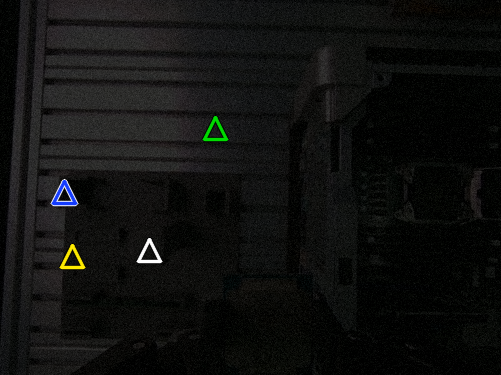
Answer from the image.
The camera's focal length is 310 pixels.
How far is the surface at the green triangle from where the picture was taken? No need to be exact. Around 400 millimeters
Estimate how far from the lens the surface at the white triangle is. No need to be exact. Around 248 millimeters
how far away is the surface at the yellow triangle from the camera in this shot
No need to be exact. Around 384 millimeters
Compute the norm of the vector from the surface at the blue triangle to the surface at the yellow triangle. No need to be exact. Around 86 millimeters
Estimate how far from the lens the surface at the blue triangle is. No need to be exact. Around 353 millimeters
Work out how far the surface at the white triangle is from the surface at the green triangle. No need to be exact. Around 202 millimeters
